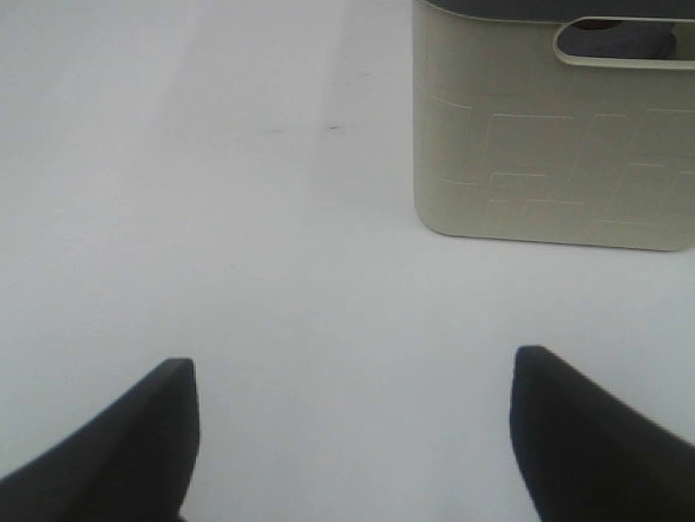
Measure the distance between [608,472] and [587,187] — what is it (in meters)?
0.341

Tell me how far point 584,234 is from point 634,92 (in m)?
0.131

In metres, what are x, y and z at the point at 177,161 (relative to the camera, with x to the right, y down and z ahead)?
(-0.150, -0.088, 0.519)

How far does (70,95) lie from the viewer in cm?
57.7

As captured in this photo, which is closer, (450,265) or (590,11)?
(590,11)

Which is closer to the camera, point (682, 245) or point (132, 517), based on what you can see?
point (132, 517)

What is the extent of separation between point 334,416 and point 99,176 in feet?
0.978

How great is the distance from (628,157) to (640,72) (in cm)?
6.6

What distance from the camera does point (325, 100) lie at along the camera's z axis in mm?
563

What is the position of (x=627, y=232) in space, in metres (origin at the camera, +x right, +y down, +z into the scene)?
(0.200, -0.021, 0.424)

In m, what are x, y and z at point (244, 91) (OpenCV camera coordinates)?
(-0.101, -0.166, 0.575)

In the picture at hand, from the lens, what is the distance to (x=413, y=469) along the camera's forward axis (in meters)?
0.358

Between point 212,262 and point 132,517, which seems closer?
point 132,517

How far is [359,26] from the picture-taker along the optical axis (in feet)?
2.083

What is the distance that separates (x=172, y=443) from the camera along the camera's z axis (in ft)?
0.343

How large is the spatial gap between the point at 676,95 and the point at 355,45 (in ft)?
1.195

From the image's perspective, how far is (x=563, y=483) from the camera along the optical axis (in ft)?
0.325

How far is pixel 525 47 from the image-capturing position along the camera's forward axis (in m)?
0.310

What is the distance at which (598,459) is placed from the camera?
86mm

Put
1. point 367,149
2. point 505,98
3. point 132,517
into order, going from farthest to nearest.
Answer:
point 367,149, point 505,98, point 132,517

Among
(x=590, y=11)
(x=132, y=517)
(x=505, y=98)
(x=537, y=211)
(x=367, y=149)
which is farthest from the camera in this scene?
(x=367, y=149)

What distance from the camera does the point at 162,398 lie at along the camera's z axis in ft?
0.328

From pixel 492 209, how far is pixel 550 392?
0.333 m
